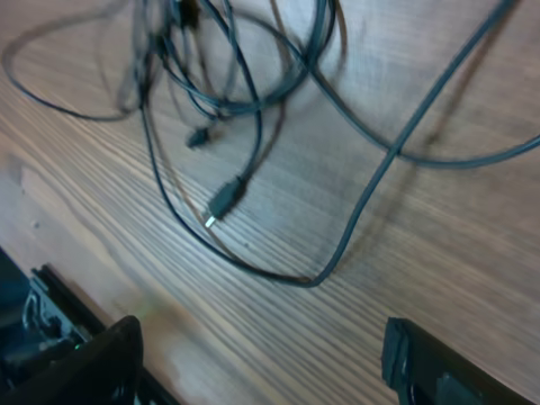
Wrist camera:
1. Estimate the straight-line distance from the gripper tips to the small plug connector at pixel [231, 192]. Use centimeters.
It measures 16.7 centimeters.
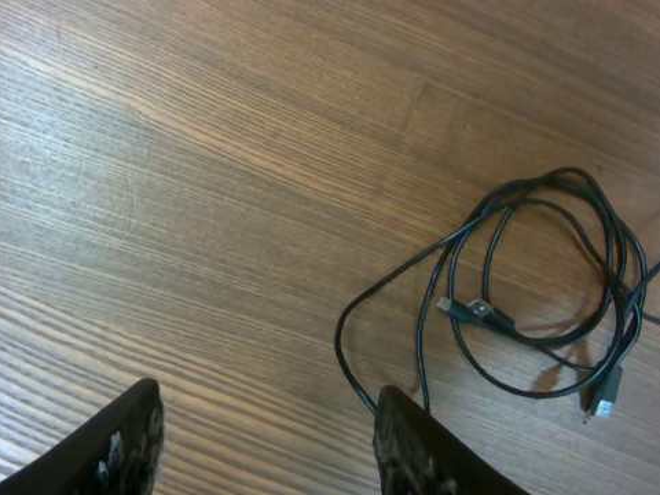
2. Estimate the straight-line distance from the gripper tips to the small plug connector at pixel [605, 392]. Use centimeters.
It measures 31.9 centimeters.
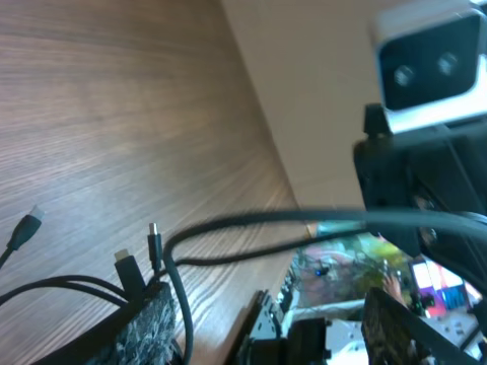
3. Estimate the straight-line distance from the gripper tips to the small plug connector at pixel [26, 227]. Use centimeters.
It measures 30.7 centimeters.
